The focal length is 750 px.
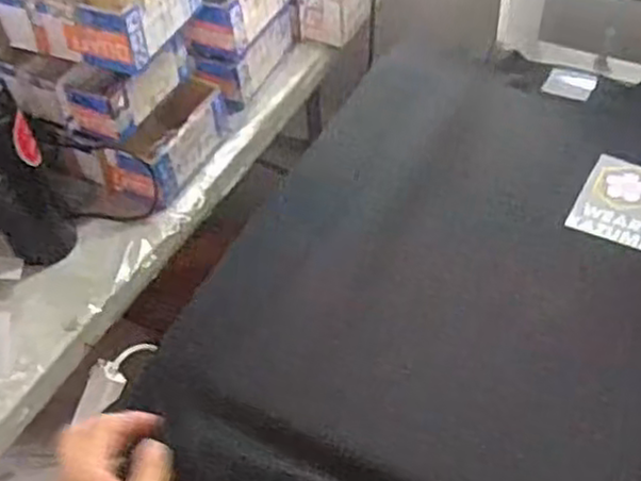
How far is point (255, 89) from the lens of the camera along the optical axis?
1.10m

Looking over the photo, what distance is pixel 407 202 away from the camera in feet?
2.52

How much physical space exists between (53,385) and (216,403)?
28.5 cm

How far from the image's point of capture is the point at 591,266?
0.69 meters

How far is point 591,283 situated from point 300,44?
65.5 centimetres

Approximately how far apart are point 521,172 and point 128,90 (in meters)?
0.45

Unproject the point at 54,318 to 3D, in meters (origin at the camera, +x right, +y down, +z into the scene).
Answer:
(-0.308, 0.091, 0.857)

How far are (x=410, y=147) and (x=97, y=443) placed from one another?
0.47 m

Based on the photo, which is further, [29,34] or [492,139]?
[29,34]

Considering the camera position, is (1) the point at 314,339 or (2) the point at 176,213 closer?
(1) the point at 314,339

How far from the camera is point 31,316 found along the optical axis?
85.9cm

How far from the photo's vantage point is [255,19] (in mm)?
1052

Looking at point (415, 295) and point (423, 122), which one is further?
point (423, 122)

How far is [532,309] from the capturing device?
2.234 ft

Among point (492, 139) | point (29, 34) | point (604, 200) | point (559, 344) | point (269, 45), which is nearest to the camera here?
point (559, 344)

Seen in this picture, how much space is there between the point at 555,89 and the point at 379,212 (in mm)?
270

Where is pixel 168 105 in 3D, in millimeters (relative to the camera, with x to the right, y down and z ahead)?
(-207, -180, 1045)

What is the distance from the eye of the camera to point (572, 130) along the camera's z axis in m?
0.81

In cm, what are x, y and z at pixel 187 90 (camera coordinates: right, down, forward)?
(-18.2, -20.2, 105.5)

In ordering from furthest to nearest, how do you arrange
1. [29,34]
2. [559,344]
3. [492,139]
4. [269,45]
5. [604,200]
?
[269,45] > [29,34] > [492,139] > [604,200] > [559,344]

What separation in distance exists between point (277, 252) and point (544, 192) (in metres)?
0.27

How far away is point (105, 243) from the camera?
0.94m

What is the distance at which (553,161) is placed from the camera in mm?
780
